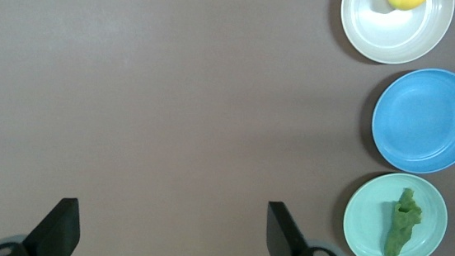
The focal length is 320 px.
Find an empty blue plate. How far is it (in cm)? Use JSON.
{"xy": [415, 120], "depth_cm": 59.9}
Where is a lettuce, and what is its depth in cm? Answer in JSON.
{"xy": [403, 225], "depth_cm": 61.0}
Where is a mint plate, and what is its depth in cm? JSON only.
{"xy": [363, 220], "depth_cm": 62.5}
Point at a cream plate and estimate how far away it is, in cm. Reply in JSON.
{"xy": [388, 30], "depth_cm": 58.0}
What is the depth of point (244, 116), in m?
0.611
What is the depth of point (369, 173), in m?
0.622
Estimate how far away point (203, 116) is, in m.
0.612
